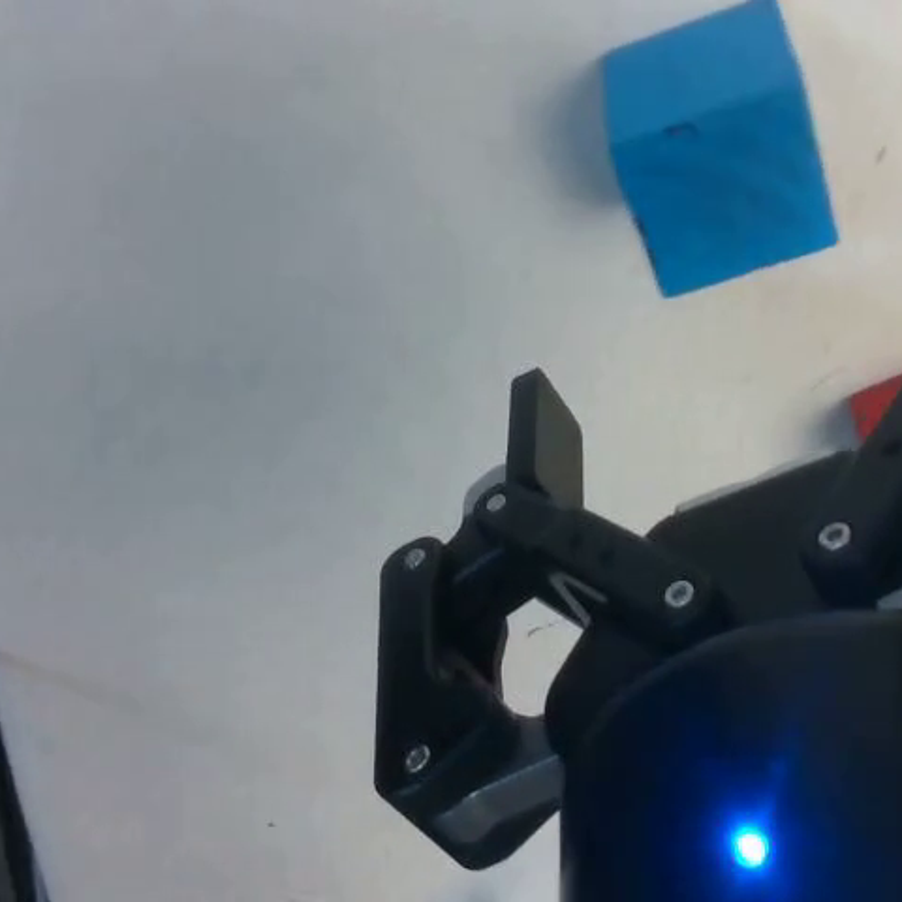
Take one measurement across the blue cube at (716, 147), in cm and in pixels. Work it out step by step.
Actual size: about 4.8 cm
Opposite edges: (619, 178), (811, 117)
Size in pixels = sqrt((811 - 619)^2 + (178 - 117)^2) = 201 px
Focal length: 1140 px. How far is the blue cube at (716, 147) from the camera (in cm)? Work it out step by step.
Depth = focal length * actual size / size in pixels = 1140 * 4.8 / 201 = 27.2 cm
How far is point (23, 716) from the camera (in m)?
0.524
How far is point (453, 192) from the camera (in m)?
0.343
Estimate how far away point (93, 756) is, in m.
0.550
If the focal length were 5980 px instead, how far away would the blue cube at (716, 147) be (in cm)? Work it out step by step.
Depth = focal length * actual size / size in pixels = 5980 * 4.8 / 201 = 142.8 cm
